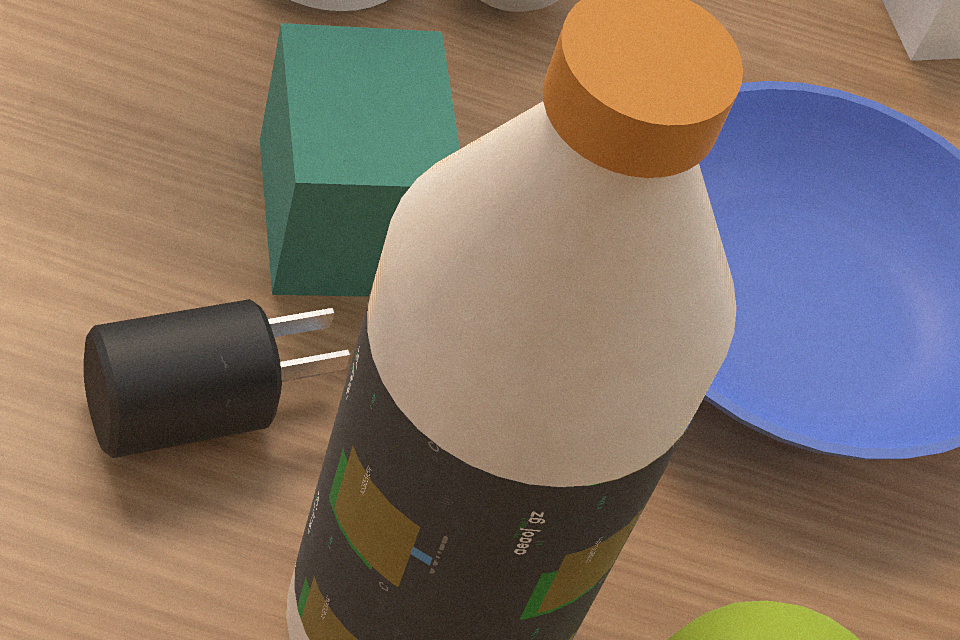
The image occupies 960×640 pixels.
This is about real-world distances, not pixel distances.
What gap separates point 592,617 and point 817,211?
15.1cm

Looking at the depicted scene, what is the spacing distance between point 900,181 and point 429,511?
243 millimetres

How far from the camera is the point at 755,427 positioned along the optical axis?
49.7 cm

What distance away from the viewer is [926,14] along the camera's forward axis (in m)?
0.612

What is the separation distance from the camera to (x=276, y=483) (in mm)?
489

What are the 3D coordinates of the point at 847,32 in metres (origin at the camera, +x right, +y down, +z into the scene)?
(0.115, -0.090, 0.625)

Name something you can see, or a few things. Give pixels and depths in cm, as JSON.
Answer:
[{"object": "bowl", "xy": [838, 273], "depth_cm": 56.1}, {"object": "bottle", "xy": [530, 348], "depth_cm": 34.1}]

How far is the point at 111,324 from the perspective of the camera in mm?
470

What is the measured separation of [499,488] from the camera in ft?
1.197

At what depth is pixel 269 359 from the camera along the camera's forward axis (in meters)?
0.472

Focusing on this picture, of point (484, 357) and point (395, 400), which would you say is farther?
point (395, 400)

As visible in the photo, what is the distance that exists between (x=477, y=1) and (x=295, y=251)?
0.425 feet

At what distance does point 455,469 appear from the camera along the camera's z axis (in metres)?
0.365

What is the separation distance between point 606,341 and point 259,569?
163 mm

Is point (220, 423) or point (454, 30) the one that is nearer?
point (220, 423)

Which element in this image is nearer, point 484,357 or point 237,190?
point 484,357

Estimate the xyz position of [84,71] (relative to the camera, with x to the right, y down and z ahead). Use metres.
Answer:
(-0.109, -0.069, 0.552)

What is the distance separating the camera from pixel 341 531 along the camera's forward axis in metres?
0.411
